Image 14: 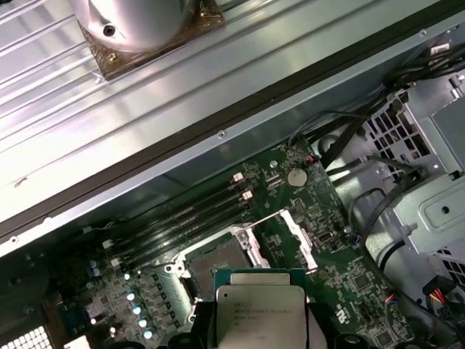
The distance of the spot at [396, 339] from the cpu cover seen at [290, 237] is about 14 cm.
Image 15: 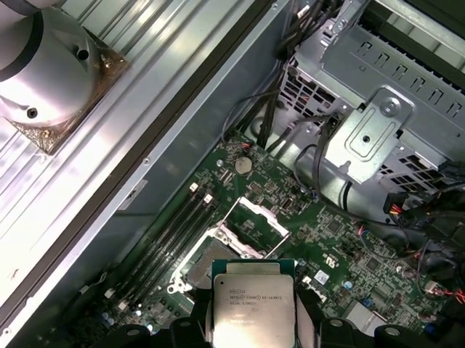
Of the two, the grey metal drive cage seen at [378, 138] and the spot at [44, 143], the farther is the spot at [44, 143].
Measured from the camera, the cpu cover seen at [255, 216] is 33 cm away.
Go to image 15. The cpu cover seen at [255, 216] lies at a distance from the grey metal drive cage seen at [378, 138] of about 15 cm.
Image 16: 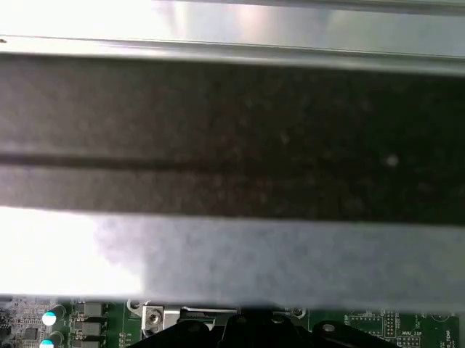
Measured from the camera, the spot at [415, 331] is 17 cm away.
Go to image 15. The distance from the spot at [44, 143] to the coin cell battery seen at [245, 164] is 26 cm.
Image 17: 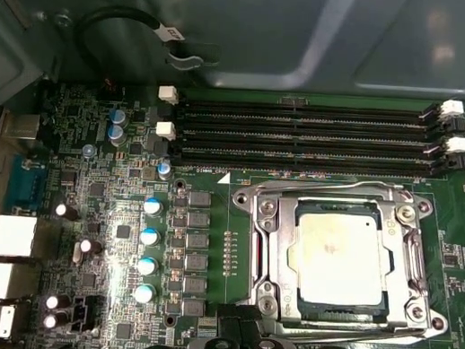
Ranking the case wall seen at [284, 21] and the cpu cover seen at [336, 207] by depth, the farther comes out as the cpu cover.
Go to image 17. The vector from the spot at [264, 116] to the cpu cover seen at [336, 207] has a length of 6 cm.
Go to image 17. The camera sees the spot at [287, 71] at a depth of 19 cm.
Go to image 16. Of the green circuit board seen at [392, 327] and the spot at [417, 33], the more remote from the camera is the spot at [417, 33].
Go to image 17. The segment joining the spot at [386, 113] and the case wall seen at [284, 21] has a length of 8 cm.
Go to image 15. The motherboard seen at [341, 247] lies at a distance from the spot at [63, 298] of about 28 cm.
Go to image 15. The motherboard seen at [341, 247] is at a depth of 32 cm.
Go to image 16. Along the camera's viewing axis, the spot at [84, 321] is 16 cm out.
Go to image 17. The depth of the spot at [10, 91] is 14 cm.
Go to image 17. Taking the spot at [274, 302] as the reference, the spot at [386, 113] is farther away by 3 cm.
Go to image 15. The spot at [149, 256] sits 32 cm from the camera.
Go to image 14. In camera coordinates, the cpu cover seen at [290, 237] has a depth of 32 cm.
